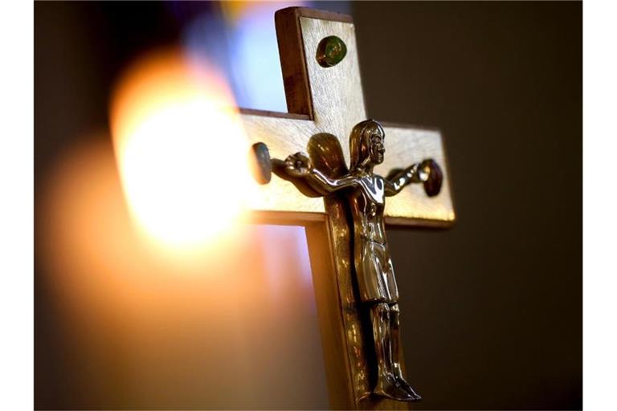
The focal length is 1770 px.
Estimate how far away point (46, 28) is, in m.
1.017
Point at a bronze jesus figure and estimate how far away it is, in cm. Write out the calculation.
Location: (371, 238)
Endpoints: (354, 127), (398, 399)
Apparent span = sqrt((398 - 354)^2 + (399 - 127)^2) = 276 px
Real span: about 13.8 cm
Depth = focal length * real span / apparent span = 1770 * 13.8 / 276 = 88.5 cm
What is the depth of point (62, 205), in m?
1.004
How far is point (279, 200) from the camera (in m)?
0.862
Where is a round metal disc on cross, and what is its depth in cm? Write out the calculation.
Location: (260, 163)
Endpoints: (257, 143), (263, 183)
Apparent span = sqrt((263 - 257)^2 + (183 - 143)^2) = 40 px
Real span: about 2.0 cm
Depth = focal length * real span / apparent span = 1770 * 2.0 / 40 = 88.5 cm
